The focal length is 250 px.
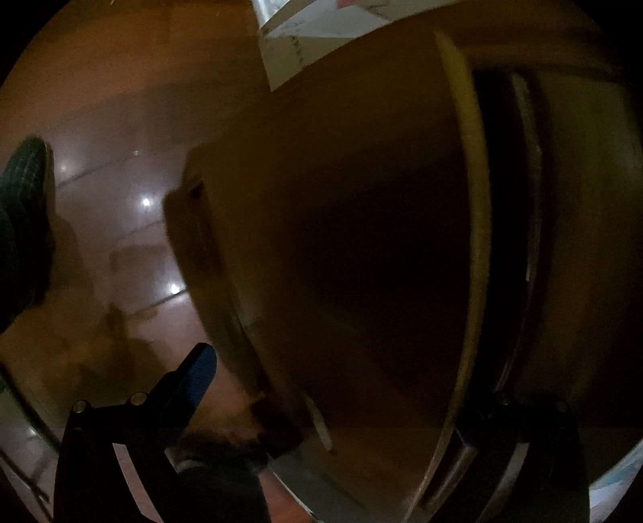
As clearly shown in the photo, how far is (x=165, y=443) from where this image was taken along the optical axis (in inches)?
2.08

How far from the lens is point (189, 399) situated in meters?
0.07

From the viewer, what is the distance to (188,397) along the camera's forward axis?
0.244 ft
